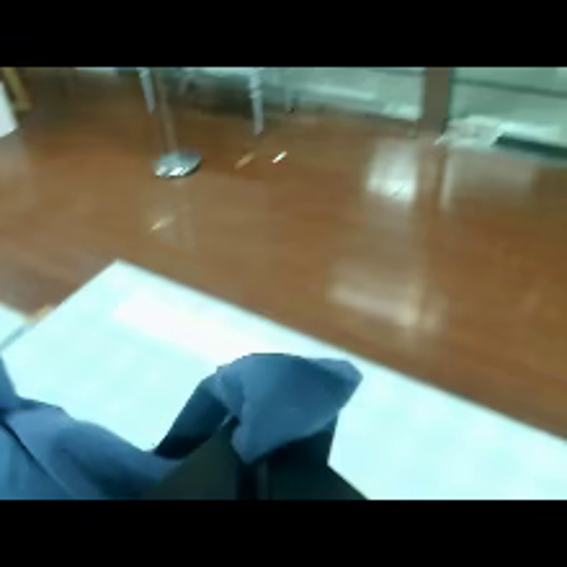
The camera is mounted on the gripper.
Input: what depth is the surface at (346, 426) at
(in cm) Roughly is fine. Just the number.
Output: 81
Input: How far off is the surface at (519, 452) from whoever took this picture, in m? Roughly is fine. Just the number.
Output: 0.77
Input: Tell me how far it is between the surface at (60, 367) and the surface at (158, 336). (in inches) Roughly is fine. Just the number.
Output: 6
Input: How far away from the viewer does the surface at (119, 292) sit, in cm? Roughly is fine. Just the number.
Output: 104
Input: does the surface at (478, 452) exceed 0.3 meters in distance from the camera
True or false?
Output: True
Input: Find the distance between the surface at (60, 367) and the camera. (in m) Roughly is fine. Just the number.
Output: 0.92
